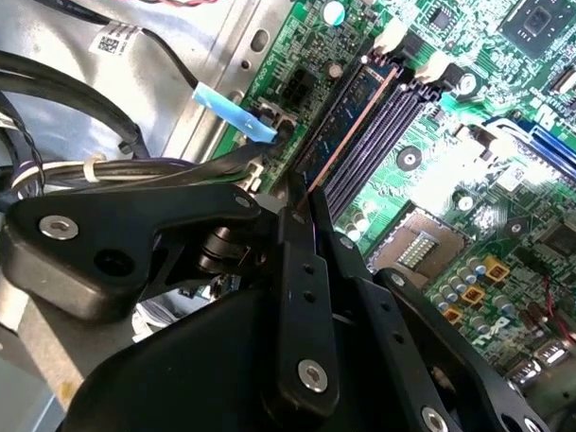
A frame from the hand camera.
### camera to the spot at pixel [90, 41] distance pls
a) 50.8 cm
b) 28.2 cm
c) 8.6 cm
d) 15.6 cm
d

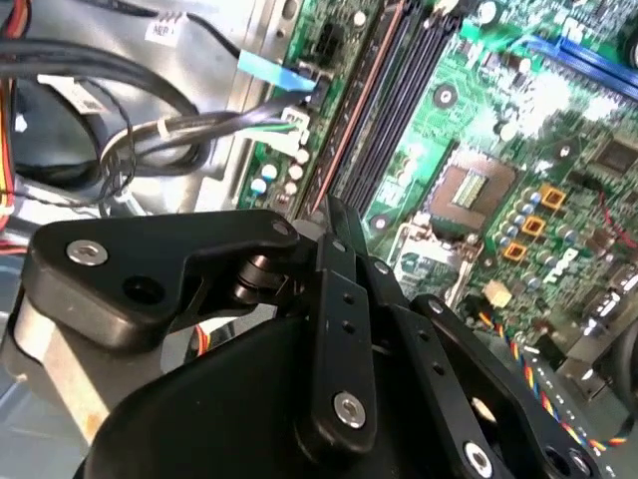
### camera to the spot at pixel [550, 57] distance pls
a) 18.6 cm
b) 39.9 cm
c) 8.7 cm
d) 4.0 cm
a

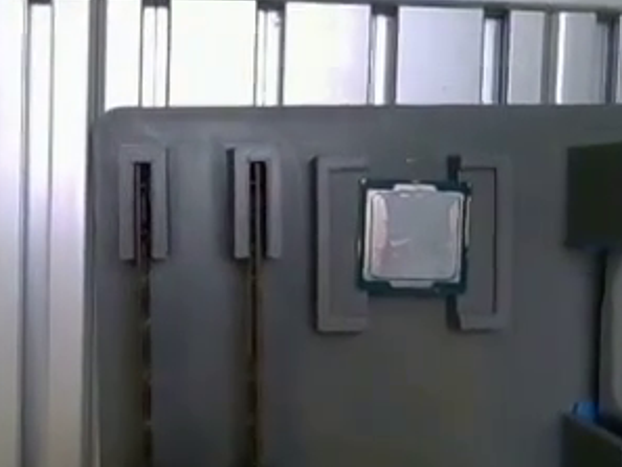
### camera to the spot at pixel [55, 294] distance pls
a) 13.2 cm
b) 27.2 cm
b

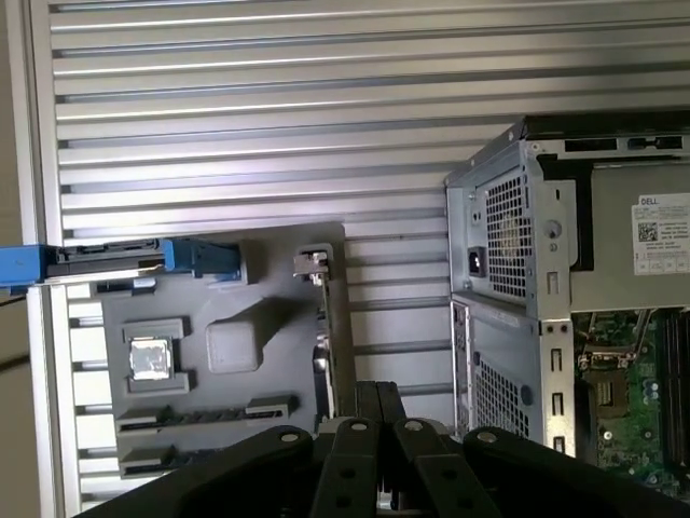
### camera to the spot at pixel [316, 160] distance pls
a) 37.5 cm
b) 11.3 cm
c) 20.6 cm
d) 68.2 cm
a

